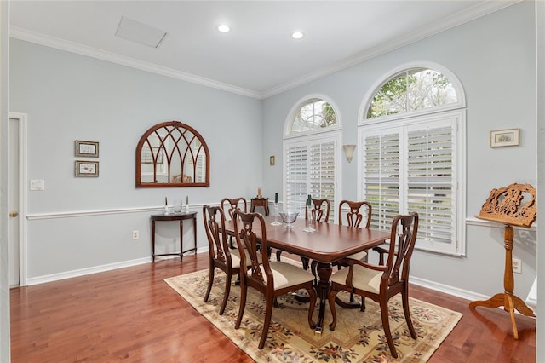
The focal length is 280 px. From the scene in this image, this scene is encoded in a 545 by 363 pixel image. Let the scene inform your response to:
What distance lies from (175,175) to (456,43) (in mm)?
4089

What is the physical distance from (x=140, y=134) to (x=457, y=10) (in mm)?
4200

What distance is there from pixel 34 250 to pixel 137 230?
116 centimetres

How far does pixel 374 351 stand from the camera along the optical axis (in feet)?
6.65

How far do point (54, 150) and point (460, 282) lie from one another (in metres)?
4.98

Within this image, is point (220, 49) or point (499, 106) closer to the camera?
point (499, 106)

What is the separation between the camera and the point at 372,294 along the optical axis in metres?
2.04

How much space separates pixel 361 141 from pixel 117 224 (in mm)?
3630

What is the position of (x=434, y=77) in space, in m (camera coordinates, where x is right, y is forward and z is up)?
(1.91, 3.25, 1.23)

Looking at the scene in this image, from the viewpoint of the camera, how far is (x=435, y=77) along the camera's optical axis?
3240mm

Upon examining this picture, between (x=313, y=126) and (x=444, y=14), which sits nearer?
(x=444, y=14)

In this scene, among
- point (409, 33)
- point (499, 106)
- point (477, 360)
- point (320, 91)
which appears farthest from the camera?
point (320, 91)

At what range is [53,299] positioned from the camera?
2902mm

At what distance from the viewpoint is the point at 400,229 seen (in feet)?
11.4

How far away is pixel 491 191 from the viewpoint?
268cm

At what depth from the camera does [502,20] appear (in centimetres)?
269

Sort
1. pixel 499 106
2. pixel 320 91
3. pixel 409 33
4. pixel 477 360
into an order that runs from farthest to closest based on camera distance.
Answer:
pixel 320 91
pixel 409 33
pixel 499 106
pixel 477 360

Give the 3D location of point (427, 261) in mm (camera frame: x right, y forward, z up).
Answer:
(1815, 3219, -930)

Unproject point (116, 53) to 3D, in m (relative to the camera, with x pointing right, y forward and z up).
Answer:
(-2.13, 3.77, 1.75)

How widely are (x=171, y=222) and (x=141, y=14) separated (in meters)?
2.83

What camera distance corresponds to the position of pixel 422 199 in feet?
10.6

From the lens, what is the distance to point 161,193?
14.1 ft
